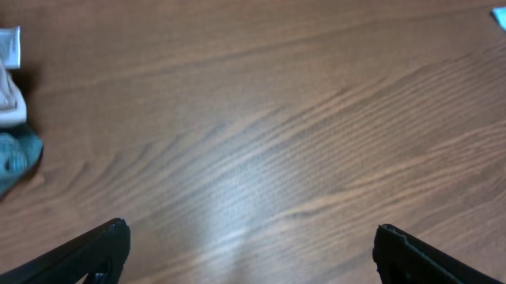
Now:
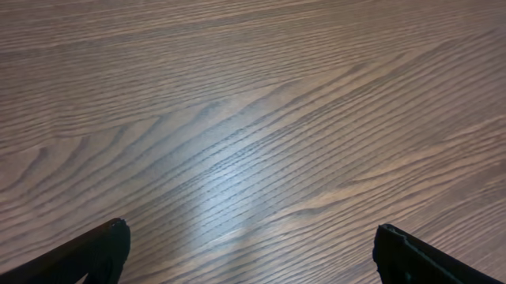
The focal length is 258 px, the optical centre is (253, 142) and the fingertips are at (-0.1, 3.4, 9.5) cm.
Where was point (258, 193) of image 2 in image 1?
[258, 199]
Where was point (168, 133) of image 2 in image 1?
[184, 149]
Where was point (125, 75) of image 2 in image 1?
[149, 104]
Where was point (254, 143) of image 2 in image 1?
[254, 157]
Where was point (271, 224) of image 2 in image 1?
[270, 225]
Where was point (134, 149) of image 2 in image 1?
[156, 162]
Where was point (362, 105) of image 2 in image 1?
[349, 122]
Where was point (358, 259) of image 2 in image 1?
[347, 255]
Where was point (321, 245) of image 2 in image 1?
[314, 244]
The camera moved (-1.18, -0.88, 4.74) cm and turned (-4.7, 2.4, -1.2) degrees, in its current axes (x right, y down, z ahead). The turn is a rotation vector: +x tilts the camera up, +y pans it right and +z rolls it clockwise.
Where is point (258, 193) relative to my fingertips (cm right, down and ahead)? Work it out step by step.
Same point in image 1: (258, 199)
Lens distortion: small
With the camera's turn undone = (258, 199) rotated by (4.7, -2.4, 1.2) degrees = (246, 177)
Parallax in y = 177 - 193 = -16 px
Pixels from centre = 177 - 142 = 35 px
Depth = (focal length * move down - pixels from centre * move ahead) / parallax = (258 * (-0.88) - 35 * 4.74) / (-16) = (-227.04 - 165.9) / (-16) = -392.94 / (-16) = 24.6 cm
Right of the camera = (x - centre x) * depth / focal length = (258 - 253) * 24.6 / 258 = 0.5 cm
Down from the camera = (y - centre y) * depth / focal length = (193 - 142) * 24.6 / 258 = 4.9 cm
Offset = (right, down, depth) - fingertips = (0.5, 4.9, 24.6) - (-0.1, 3.4, 9.5) = (0.6, 1.5, 15.1) cm
Between the fingers? no
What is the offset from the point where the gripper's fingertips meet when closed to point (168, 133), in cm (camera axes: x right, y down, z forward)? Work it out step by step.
Same point in image 1: (184, 149)
Lens distortion: small
With the camera's turn undone = (184, 149) rotated by (4.7, -2.4, 1.2) degrees = (172, 126)
Parallax in y = 126 - 133 = -7 px, too small to triangulate
Depth ~ 23.1 cm
Right of the camera = (x - centre x) * depth / focal length = (168 - 253) * 23.1 / 258 = -7.6 cm
Down from the camera = (y - centre y) * depth / focal length = (133 - 142) * 23.1 / 258 = -0.8 cm
Offset = (right, down, depth) - fingertips = (-7.6, -0.8, 23.1) - (-0.1, 3.4, 9.5) = (-7.5, -4.2, 13.6) cm
Between the fingers? no
